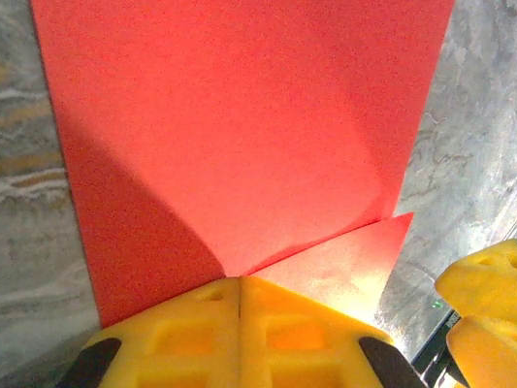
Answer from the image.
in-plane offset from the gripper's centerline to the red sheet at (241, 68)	right by 0.0 cm, up by 5.6 cm
